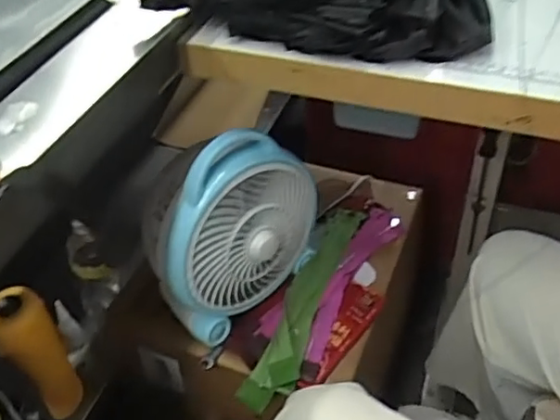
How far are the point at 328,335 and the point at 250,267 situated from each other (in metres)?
0.138

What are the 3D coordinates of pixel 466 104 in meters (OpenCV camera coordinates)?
(0.156, -0.089, 0.526)

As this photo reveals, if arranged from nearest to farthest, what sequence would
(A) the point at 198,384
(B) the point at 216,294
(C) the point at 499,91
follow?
1. (C) the point at 499,91
2. (B) the point at 216,294
3. (A) the point at 198,384

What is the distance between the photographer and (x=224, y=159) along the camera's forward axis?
64.0 centimetres

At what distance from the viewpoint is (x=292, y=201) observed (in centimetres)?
73.9

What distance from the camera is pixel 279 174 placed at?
706 millimetres

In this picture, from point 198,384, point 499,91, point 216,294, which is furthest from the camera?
point 198,384

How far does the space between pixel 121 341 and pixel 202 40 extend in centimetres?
44.0

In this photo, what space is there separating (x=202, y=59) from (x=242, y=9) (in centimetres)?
6.0

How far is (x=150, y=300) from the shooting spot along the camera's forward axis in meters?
0.818

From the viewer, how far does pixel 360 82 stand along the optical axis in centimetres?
54.4

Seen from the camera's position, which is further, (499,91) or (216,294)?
(216,294)

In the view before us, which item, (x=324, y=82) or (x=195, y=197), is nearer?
(x=324, y=82)

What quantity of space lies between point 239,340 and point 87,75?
1.166ft

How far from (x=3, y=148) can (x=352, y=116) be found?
0.328m

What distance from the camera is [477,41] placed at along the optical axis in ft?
1.792

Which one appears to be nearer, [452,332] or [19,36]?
[19,36]

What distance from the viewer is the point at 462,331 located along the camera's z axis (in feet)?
2.940

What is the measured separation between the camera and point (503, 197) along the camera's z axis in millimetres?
1066

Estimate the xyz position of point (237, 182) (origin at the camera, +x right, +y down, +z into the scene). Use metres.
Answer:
(-0.045, -0.030, 0.656)

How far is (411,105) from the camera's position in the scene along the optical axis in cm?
54.1

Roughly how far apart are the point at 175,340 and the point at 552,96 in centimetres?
51.2

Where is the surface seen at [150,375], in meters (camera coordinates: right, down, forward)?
(-0.177, 0.227, 0.842)
